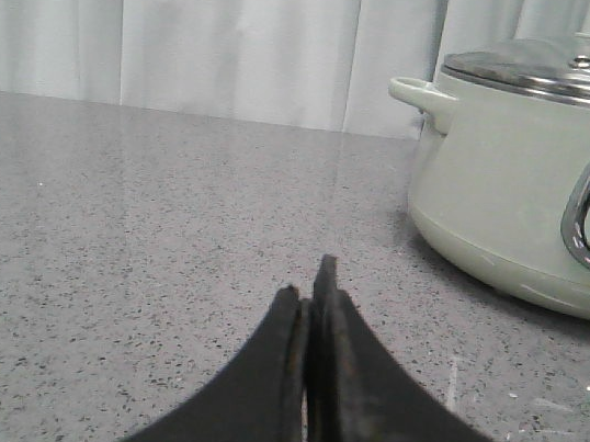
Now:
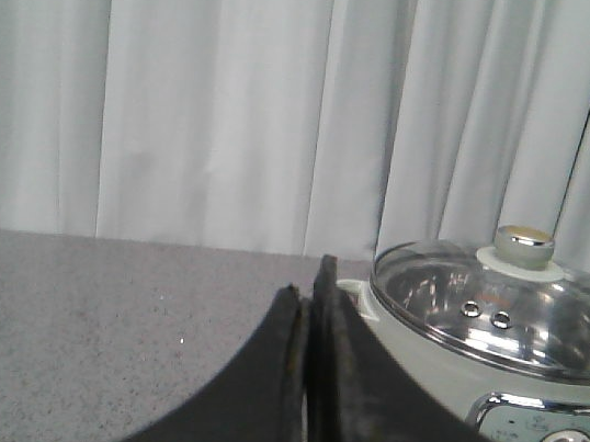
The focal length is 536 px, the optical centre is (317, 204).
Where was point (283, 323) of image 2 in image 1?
on the gripper
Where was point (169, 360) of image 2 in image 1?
[202, 190]
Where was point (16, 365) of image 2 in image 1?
[32, 183]
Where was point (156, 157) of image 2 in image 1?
[183, 10]
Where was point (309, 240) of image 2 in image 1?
[350, 113]
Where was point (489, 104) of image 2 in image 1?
out of view
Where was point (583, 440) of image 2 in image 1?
out of view
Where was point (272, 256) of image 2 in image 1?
[310, 128]
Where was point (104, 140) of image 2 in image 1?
out of view
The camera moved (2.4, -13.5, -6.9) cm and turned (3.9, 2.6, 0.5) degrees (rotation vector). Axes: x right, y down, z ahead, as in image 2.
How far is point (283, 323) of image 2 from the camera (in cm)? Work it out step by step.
Match in image 1: it moves with the camera, so can't triangulate
Estimated depth ~ 10.6 cm
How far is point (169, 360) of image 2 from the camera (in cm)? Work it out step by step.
Match in image 1: (202, 190)
Lens distortion: small
With the camera's turn undone = (202, 190) rotated by (-3.9, -2.6, -0.5) degrees = (176, 228)
Disparity in y = 228 - 360 = -132 px
Pixels from centre = 228 - 204 = 24 px
Depth = (focal length * move down - pixels from centre * move ahead) / disparity = (536 * (-13.5) - 24 * (-6.9)) / (-132) = (-7236 - (-165.6)) / (-132) = -7070.4 / (-132) = 53.6 cm
